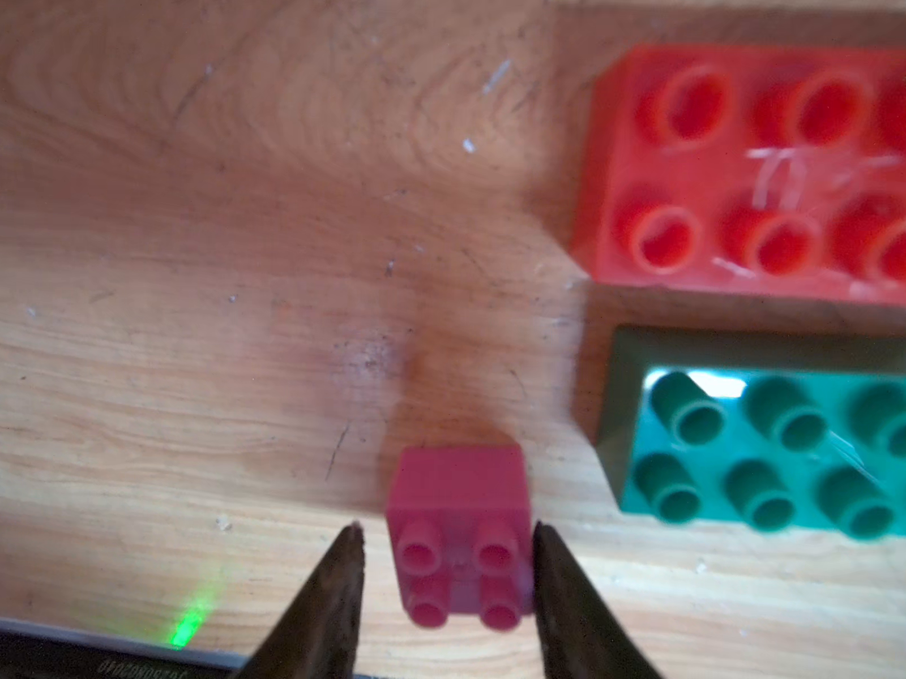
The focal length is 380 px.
Is it wrong to say the pink brick at (459, 499) isn't to the right of the green brick at (795, 447)? No.
Starting at the green brick at (795, 447) and applying the offset to the pink brick at (459, 499) twice, on which side of the pink brick at (459, 499) do you land, right or left? Left.
